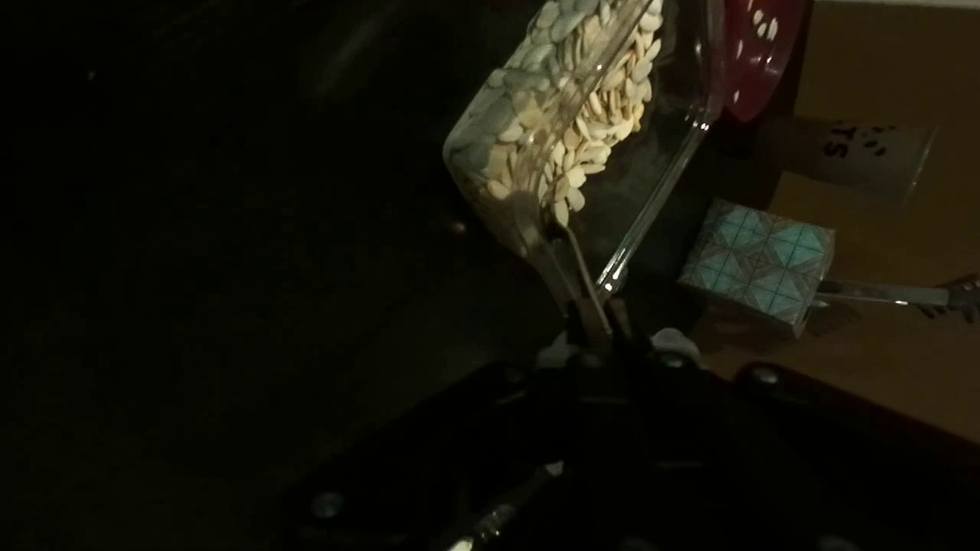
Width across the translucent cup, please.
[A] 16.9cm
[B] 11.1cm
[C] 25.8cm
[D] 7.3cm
D
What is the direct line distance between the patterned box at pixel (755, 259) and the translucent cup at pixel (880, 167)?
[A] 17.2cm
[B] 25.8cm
A
